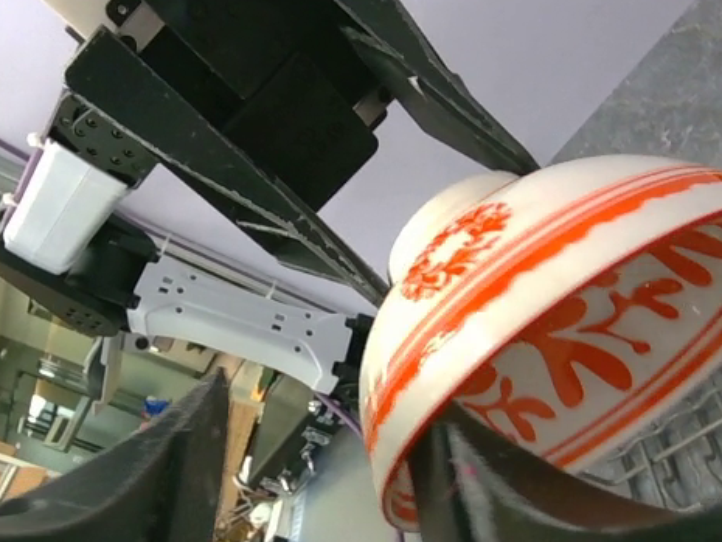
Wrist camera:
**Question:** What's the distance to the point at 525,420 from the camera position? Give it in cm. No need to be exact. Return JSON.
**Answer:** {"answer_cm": 18}

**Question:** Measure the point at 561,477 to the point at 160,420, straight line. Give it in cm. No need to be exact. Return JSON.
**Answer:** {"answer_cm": 7}

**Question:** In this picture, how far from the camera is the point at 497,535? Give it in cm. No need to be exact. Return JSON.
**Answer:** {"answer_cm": 7}

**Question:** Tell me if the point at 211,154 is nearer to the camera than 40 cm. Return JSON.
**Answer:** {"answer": true}

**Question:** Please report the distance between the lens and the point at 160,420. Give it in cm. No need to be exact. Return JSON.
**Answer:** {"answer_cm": 11}

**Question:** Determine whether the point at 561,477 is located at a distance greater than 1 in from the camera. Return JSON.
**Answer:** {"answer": true}

